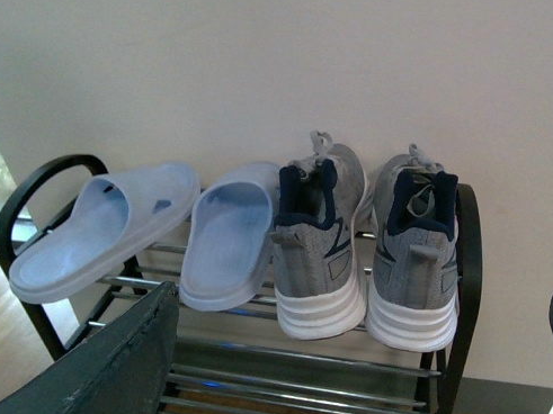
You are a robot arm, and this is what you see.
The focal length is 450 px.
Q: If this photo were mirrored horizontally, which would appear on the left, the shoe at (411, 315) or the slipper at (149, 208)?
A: the shoe
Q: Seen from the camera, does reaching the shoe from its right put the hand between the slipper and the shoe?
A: no
